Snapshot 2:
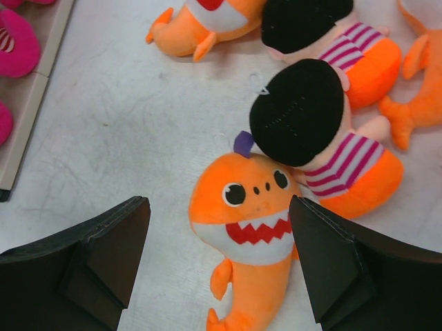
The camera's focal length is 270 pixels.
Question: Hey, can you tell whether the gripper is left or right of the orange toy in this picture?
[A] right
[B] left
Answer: B

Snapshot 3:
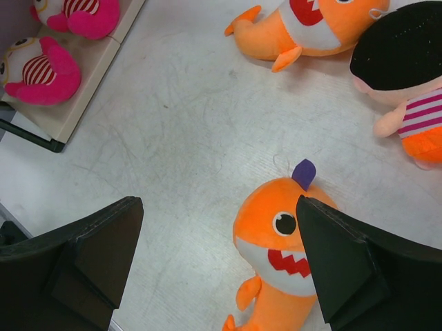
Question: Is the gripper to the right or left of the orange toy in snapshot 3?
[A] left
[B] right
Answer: A

